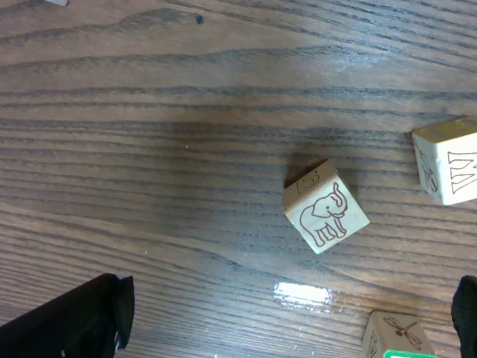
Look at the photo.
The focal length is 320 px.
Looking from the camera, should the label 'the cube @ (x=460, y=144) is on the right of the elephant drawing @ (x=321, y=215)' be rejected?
No
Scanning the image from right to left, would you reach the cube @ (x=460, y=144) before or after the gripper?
Before
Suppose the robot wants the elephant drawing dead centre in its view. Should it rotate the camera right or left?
Right
